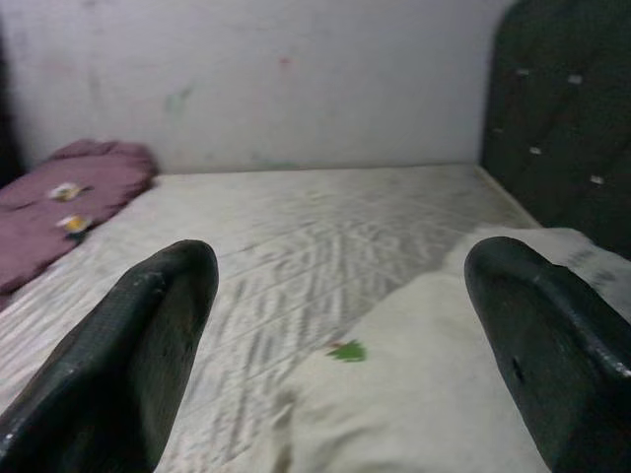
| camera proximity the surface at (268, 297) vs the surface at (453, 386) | The surface at (453, 386). |
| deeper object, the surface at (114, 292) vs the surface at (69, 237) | The surface at (69, 237). |
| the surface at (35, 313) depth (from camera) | 0.799 meters. |
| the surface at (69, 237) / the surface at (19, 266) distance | 0.154 meters. |
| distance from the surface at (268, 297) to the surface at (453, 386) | 0.465 meters. |
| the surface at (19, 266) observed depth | 0.936 meters. |
